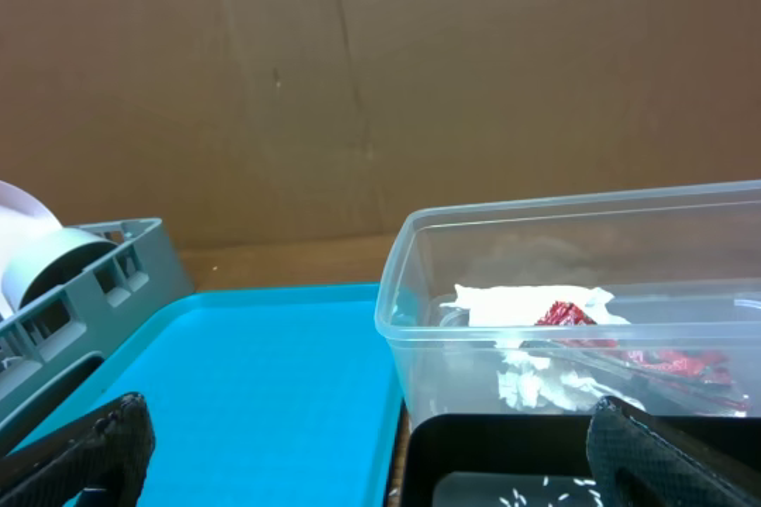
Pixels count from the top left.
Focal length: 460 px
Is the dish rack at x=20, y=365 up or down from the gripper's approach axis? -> down
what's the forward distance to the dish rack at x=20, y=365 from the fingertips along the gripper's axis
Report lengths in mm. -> 233 mm
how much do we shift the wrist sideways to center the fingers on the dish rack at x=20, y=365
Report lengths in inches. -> left: 11.6 in
